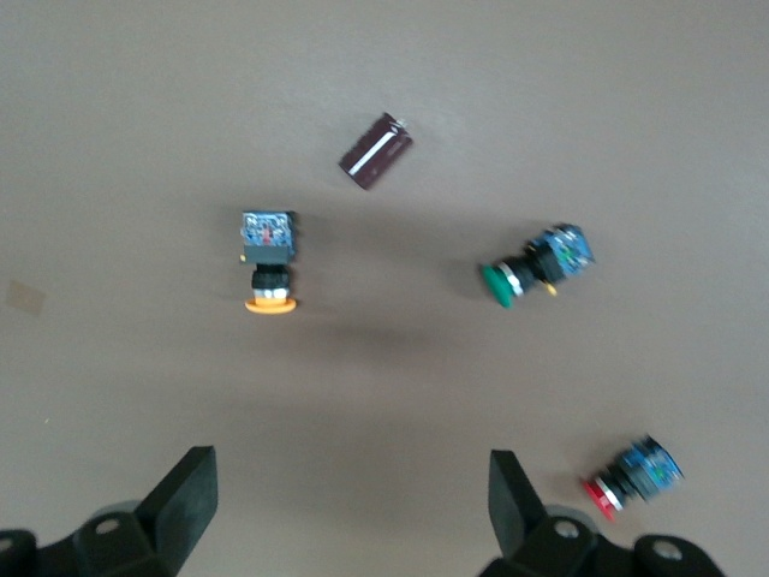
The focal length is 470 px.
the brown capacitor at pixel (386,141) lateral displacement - 1 cm to the right
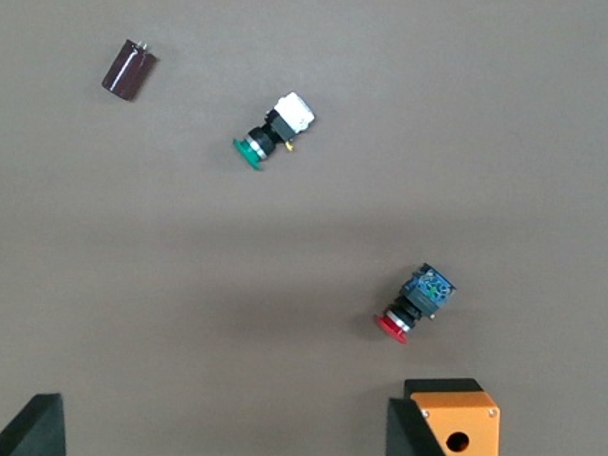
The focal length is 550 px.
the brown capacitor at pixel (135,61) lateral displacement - 11 cm to the left
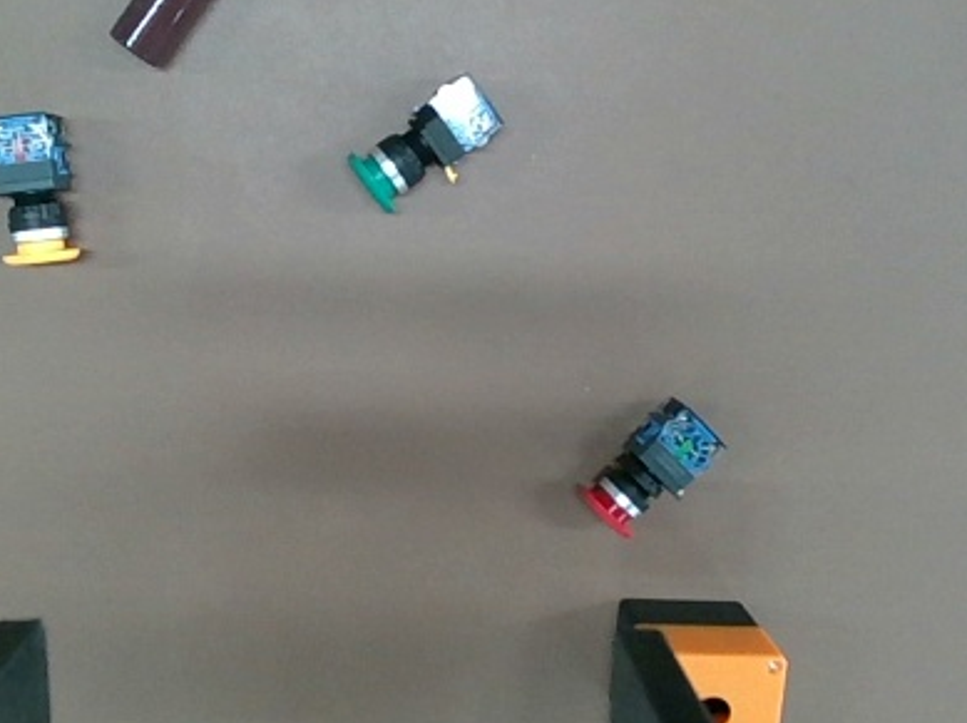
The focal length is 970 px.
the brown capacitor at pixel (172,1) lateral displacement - 10 cm to the left
